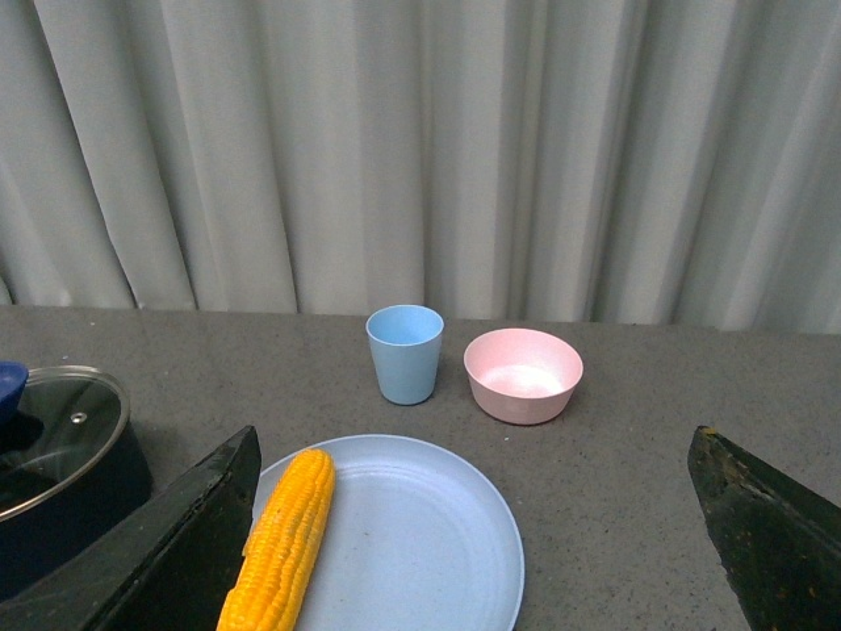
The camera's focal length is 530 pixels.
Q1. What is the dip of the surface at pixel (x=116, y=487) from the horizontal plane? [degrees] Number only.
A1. 86

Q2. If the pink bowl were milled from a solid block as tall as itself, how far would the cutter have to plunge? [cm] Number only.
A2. 4.2

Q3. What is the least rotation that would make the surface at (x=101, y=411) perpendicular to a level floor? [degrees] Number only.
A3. 52

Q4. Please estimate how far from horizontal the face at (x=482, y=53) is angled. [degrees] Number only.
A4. 88

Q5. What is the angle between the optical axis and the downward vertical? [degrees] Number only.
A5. 60

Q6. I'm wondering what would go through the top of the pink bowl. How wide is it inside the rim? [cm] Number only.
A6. 10.9

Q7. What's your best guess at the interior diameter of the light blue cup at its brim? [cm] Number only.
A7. 7.3

